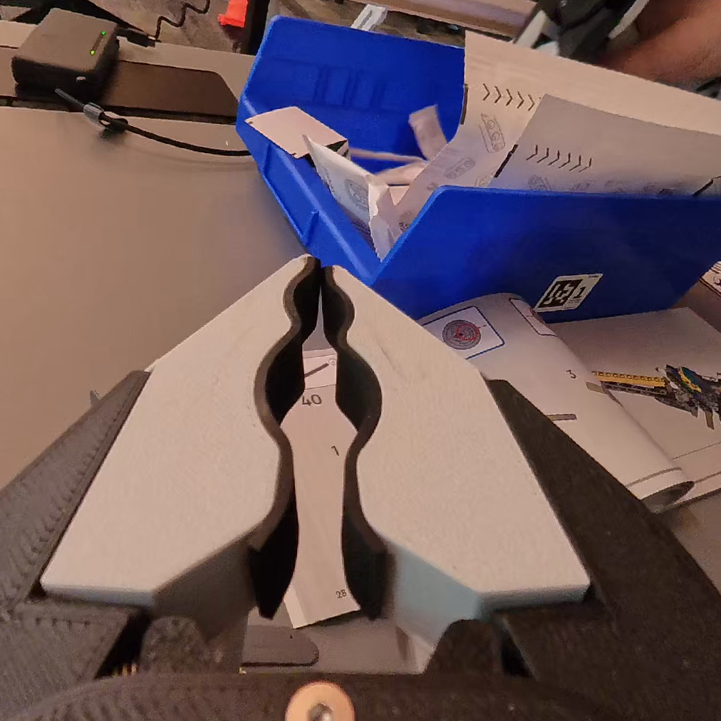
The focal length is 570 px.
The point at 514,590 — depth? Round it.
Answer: 7 cm.
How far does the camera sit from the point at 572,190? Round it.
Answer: 28 cm.
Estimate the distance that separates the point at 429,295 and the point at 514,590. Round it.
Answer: 24 cm.
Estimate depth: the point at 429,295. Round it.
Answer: 30 cm.
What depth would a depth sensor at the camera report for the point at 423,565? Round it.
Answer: 7 cm.
